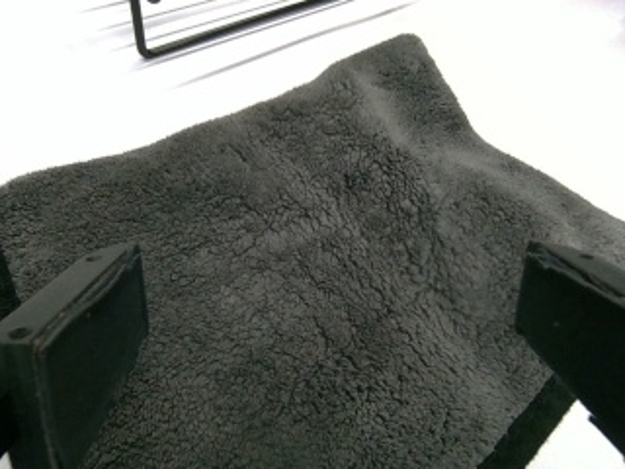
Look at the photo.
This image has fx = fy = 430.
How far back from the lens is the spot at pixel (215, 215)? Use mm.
around 145 millimetres
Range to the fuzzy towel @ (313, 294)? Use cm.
around 12.9 centimetres
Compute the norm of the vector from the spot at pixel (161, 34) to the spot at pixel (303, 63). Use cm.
around 7.8 centimetres
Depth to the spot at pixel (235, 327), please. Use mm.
around 119 millimetres
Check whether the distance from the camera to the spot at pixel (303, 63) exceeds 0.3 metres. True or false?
false
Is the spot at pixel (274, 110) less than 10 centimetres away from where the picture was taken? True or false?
false
